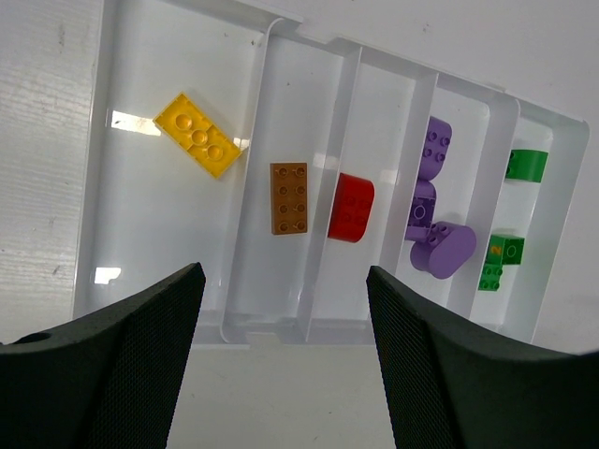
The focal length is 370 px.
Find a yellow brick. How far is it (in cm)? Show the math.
Position in the image: (182, 121)
Edges: (167, 107), (229, 165)
Span in the image = sqrt((229 - 167)^2 + (165 - 107)^2) = 85 px
Physical span ≈ 6.3 cm
Depth = focal length * physical span / span in the image = 370 * 6.3 / 85 = 27.4 cm
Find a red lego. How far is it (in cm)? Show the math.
Position in the image: (354, 195)
Edges: (344, 240), (358, 177)
Span in the image = sqrt((358 - 344)^2 + (240 - 177)^2) = 65 px
Physical span ≈ 5.9 cm
Depth = focal length * physical span / span in the image = 370 * 5.9 / 65 = 33.6 cm
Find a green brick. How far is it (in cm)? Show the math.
Position in the image: (527, 163)
Edges: (524, 180), (528, 150)
Span in the image = sqrt((528 - 524)^2 + (180 - 150)^2) = 30 px
Physical span ≈ 3.0 cm
Depth = focal length * physical span / span in the image = 370 * 3.0 / 30 = 37.0 cm
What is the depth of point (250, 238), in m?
0.33
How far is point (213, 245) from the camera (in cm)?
32.0
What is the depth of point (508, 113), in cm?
36.9
